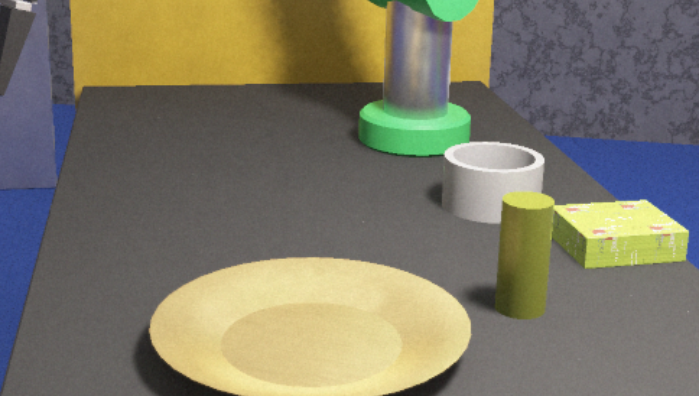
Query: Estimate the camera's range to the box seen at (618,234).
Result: 34.3 inches
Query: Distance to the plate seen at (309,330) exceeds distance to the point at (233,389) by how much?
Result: 4.2 inches
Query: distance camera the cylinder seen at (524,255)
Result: 30.3 inches
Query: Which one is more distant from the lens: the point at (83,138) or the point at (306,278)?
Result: The point at (83,138)
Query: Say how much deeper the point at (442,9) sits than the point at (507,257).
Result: 12.6 inches
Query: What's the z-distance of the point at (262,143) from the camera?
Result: 46.2 inches
